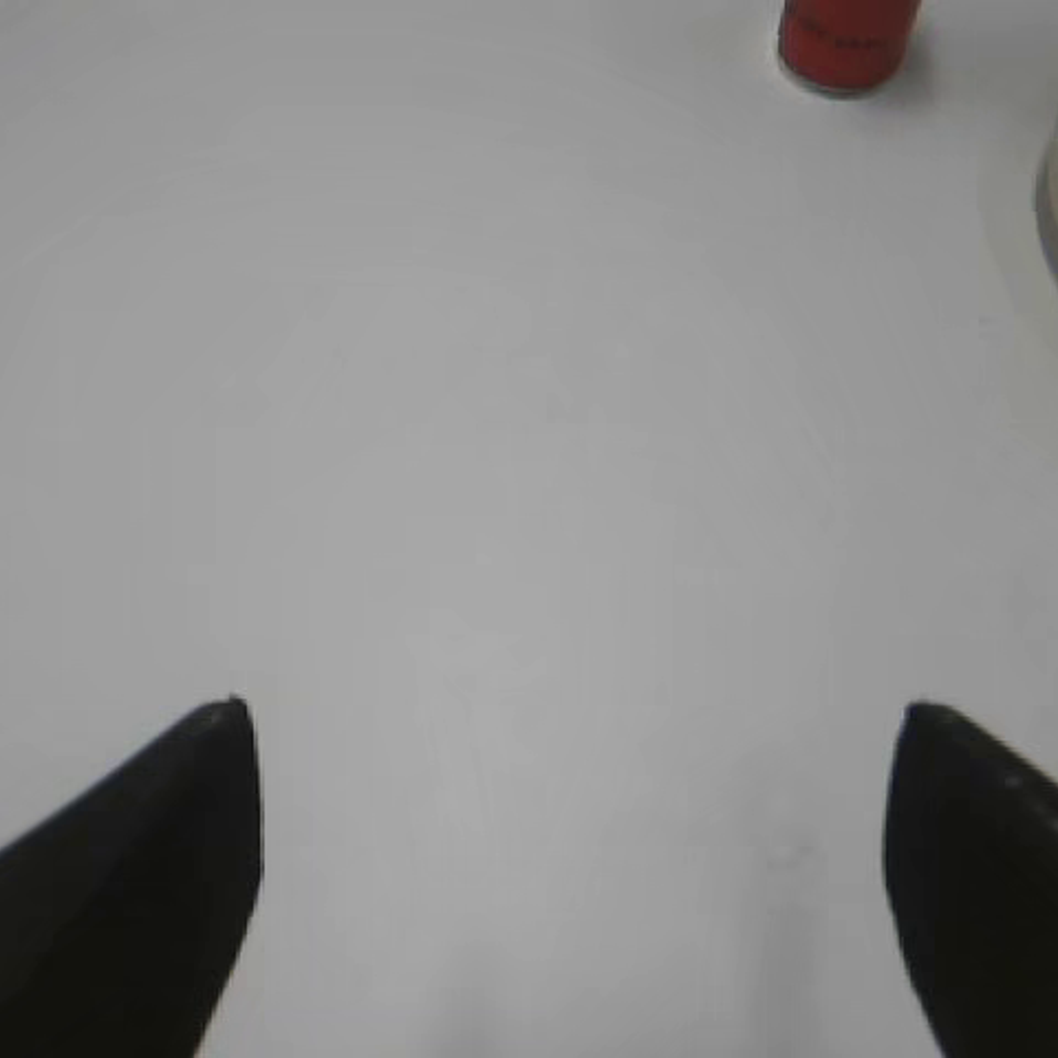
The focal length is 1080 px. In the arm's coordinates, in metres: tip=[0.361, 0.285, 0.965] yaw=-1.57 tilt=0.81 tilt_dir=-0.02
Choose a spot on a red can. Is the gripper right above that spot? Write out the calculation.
Red can: at (843, 45)
Going straight down, the gripper lands at: (537, 932)
Gap right in the picture ≈ 0.116 m
Gap up in the picture ≈ 0.334 m
Picture right, in the arm's axes = (cos(yaw), sin(yaw)) = (cos(-1.57), sin(-1.57)) = (0.001, -1.000)
Picture up, in the arm's axes = (-sin(yaw), cos(yaw)) = (1.000, 0.001)
Move = gap right × picture right + gap up × picture up = 0.116 × (0.001, -1.000) + 0.334 × (1.000, 0.001) = (0.334, -0.116) m
Goal = tip + move = (0.361, 0.285) + (0.334, -0.116) = (0.695, 0.169) m
Distance to move = √(0.334² + (-0.116)²) = 0.354 m
Lined up (within 0.02 m)? 0.354 ≥ 0.02, so no
